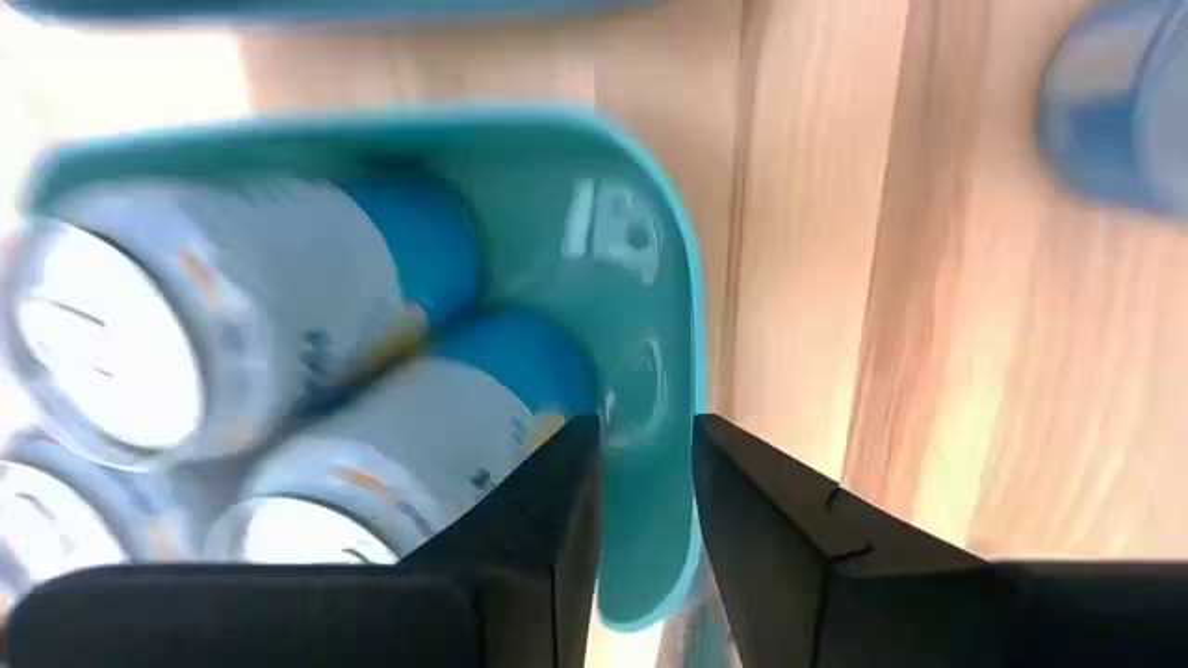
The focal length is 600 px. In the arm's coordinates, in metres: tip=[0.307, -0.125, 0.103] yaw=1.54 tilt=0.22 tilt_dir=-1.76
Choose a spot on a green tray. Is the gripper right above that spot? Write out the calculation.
Green tray: at (648, 242)
Where the gripper would land: (697, 298)
Error right in the image ≈ -0.018 m
Error up in the image ≈ 0.019 m
Image right, in the arm's axes = (cos(yaw), sin(yaw)) = (cos(1.54), sin(1.54)) = (0.031, 1.000)
Image up, in the arm's axes = (-sin(yaw), cos(yaw)) = (-1.000, 0.031)
Move = error right * image right + error up * image up = -0.018 * (0.031, 1.000) + 0.019 * (-1.000, 0.031) = (-0.020, -0.017) m
Goal = tip + move = (0.307, -0.125) + (-0.020, -0.017) = (0.287, -0.142) m
Distance to move = sqrt((-0.020)^2 + (-0.017)^2) = 0.026 m
Lined up (within 0.02 m)? 0.026 >= 0.02, so no
